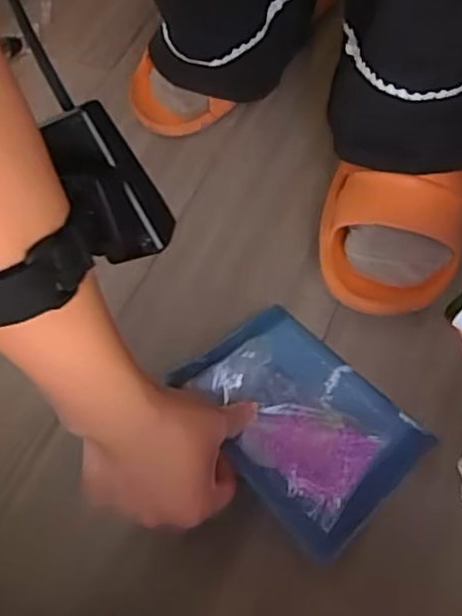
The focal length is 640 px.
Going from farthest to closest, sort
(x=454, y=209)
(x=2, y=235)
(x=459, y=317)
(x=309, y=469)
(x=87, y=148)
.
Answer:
(x=454, y=209), (x=309, y=469), (x=459, y=317), (x=87, y=148), (x=2, y=235)

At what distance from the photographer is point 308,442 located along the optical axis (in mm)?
398

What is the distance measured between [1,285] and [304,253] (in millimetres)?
295

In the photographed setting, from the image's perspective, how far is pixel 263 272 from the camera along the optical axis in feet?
1.586

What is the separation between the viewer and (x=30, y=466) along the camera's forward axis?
1.455 ft

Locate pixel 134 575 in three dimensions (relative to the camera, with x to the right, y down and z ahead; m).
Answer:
(-0.056, 0.160, 0.407)

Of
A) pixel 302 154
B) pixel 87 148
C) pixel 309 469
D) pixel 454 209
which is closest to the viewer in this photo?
pixel 87 148

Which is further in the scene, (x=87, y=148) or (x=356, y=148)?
(x=356, y=148)

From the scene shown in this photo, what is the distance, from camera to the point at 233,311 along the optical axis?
1.548 feet

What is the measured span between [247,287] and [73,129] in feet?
0.774

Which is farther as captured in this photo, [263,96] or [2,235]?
[263,96]

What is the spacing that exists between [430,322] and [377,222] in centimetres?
8.4

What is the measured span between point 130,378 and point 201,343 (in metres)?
0.169

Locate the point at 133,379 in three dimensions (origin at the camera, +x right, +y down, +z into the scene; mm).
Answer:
(-42, 31, 294)

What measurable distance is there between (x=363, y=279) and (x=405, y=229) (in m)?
0.045

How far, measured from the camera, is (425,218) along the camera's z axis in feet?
1.413

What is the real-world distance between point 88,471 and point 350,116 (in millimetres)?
274

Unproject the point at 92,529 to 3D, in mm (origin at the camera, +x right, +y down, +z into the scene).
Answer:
(-84, 137, 421)

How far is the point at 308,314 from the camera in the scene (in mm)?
465

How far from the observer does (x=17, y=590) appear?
1.348 feet

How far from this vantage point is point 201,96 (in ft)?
1.781

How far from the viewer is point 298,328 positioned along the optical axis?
1.468 ft

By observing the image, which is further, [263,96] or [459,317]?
[263,96]
